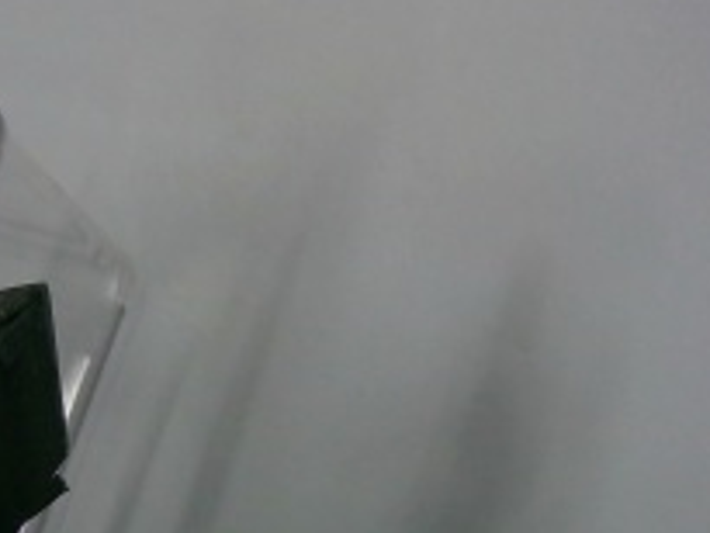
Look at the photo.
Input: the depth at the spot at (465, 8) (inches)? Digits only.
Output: 8.9
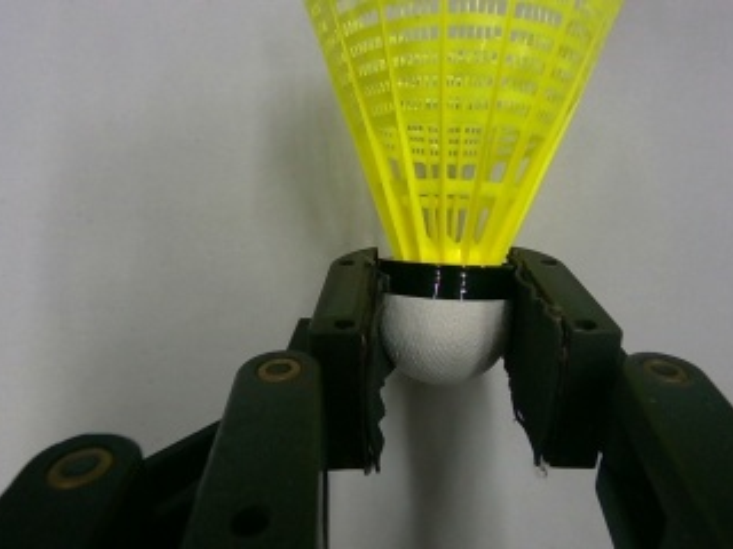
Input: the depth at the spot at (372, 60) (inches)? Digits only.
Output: 3.0
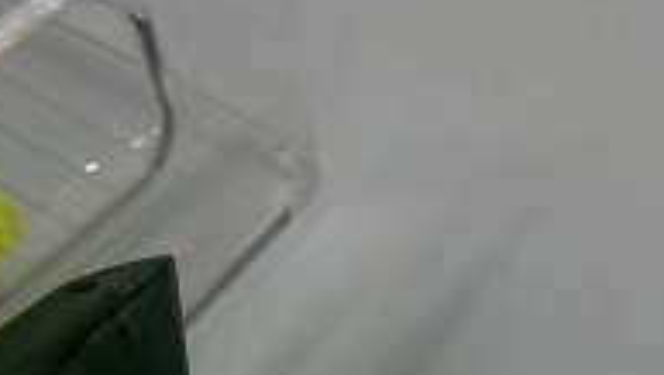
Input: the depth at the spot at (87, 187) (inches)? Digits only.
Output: 6.5
